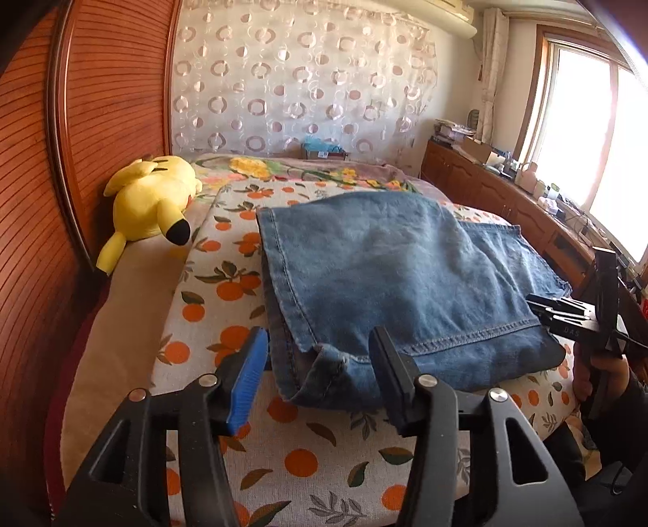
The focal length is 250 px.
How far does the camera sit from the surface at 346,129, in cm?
178.3
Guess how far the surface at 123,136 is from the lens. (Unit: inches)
20.1
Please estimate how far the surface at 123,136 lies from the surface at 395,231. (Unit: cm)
82.6
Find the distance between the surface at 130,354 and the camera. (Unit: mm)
337
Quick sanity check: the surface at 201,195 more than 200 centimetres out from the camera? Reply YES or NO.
NO
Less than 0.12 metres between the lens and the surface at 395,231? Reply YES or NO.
NO
